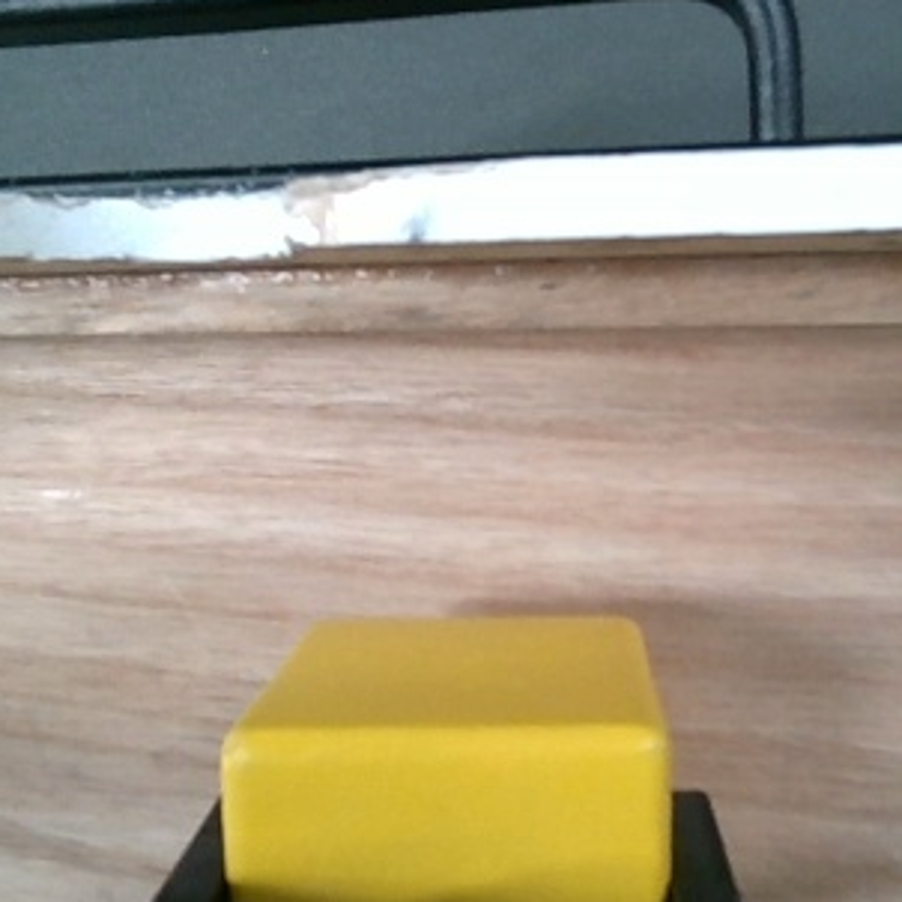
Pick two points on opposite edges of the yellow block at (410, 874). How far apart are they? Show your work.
True size: about 4.9 cm
Edges: (229, 877), (668, 872)
Size in pixels = sqrt((668 - 229)^2 + (877 - 872)^2) = 439 px
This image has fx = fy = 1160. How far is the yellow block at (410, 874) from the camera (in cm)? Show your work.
Depth = focal length * true size / size in pixels = 1160 * 4.9 / 439 = 12.9 cm
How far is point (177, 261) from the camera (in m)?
0.149
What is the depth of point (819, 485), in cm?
18.4
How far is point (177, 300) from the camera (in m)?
0.161
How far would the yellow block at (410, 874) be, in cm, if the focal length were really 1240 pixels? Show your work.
Depth = focal length * true size / size in pixels = 1240 * 4.9 / 439 = 13.8 cm
